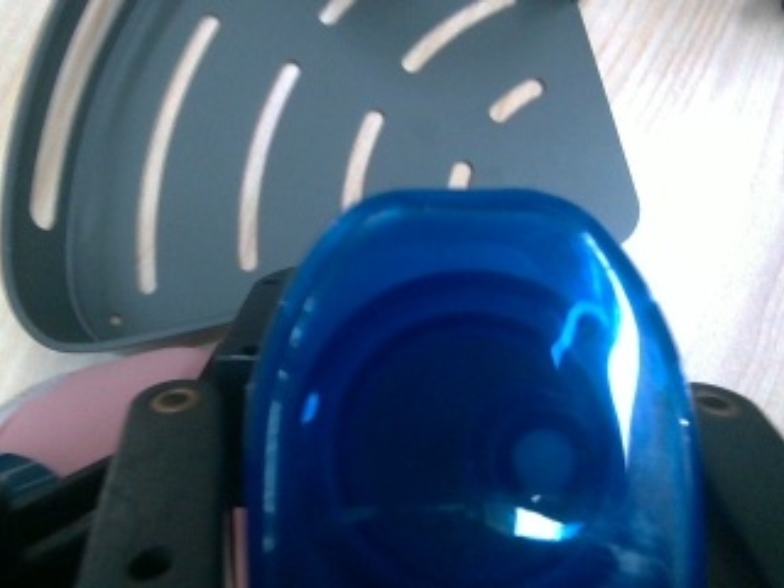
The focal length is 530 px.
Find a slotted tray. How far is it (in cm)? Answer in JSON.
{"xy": [219, 116], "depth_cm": 21.5}
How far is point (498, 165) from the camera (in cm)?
20.9
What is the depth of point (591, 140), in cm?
20.8
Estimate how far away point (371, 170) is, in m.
0.211
